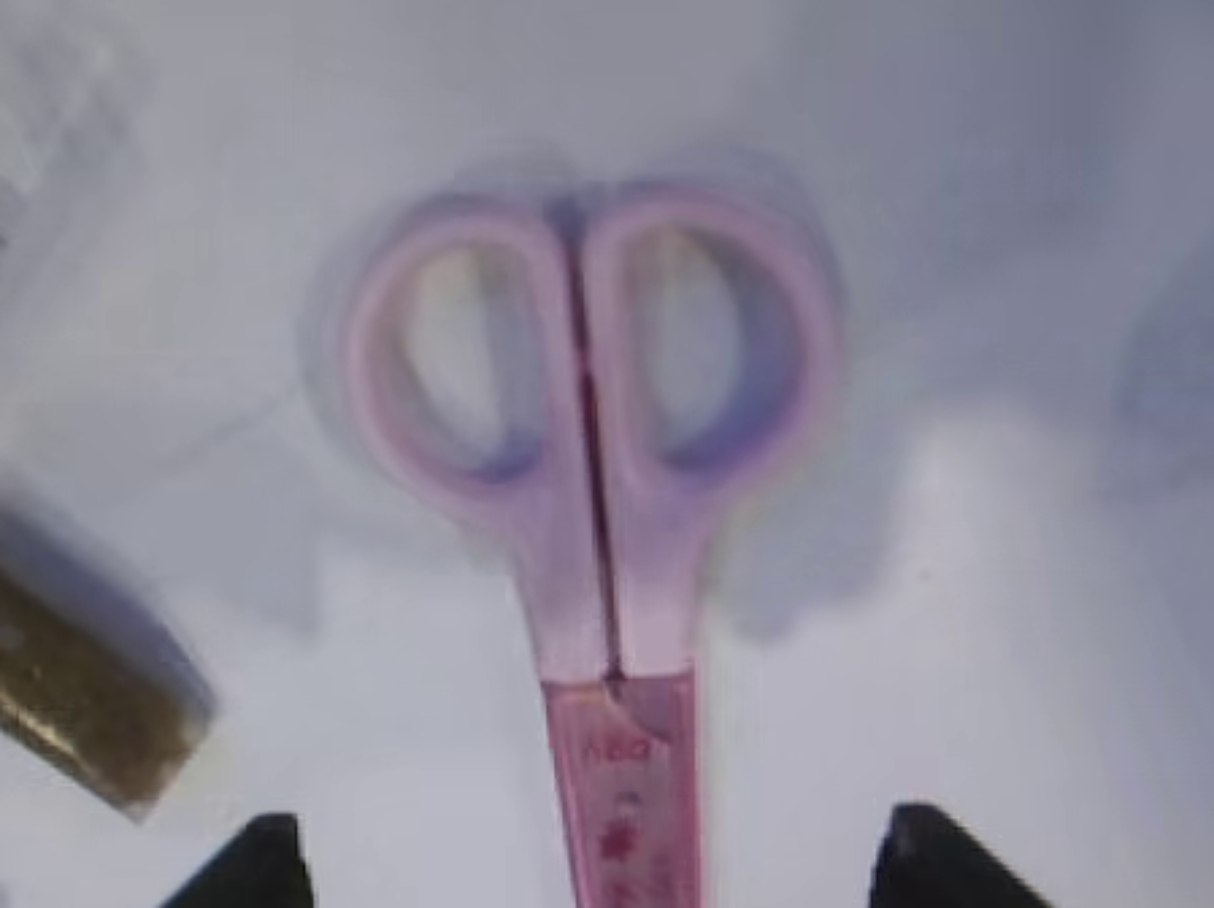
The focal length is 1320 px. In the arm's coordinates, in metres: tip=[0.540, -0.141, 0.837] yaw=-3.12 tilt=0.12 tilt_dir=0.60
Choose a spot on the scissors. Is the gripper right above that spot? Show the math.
Scissors: pixel (607, 517)
Where the gripper would land: (610, 638)
Offset right in the picture ≈ -0.001 m
Offset up in the picture ≈ 0.014 m
Picture right, in the arm's axes = (cos(yaw), sin(yaw)) = (cos(-3.12), sin(-3.12)) = (-1.000, -0.022)
Picture up, in the arm's axes = (-sin(yaw), cos(yaw)) = (0.022, -1.000)
Move = offset right · picture right + offset up · picture up = -0.001 · (-1.000, -0.022) + 0.014 · (0.022, -1.000) = (0.001, -0.014) m
Goal = tip + move = (0.540, -0.141) + (0.001, -0.014) = (0.541, -0.155) m
Length of the move = √(0.001² + (-0.014)²) = 0.014 m
Lined up (within 0.02 m)? 0.014 < 0.02, so yes
